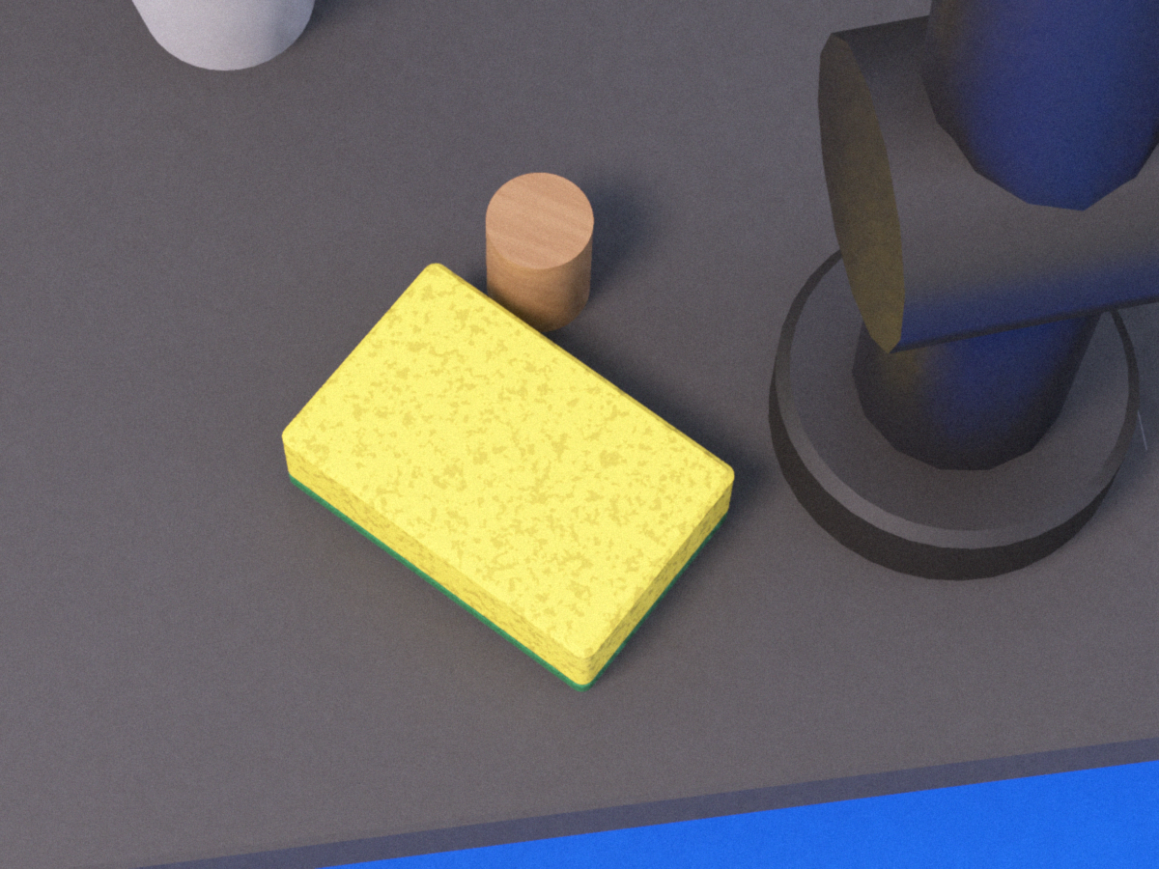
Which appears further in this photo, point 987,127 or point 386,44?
point 386,44

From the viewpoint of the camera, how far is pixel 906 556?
35.79 inches

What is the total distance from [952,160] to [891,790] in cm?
24.7

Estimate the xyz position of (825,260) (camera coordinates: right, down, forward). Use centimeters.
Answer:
(7.7, -5.5, 96.7)

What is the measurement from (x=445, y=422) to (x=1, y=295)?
0.505 feet

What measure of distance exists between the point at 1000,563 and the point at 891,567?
1.28 inches

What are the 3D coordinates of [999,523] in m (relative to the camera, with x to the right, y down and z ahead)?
(0.122, 0.026, 0.895)

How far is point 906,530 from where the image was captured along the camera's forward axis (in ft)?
2.94

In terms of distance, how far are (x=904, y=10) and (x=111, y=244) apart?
26.7 centimetres

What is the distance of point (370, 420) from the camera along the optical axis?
905 mm

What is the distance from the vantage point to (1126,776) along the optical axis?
1.81 metres

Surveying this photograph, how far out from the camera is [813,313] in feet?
3.02

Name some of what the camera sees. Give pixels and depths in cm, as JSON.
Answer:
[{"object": "sponge", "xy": [508, 475], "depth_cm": 89.9}]

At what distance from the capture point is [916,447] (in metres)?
0.90

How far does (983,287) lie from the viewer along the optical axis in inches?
29.98

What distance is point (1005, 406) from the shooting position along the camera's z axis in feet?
2.82

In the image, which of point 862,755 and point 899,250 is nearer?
point 899,250

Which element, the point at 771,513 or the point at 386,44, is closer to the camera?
the point at 771,513
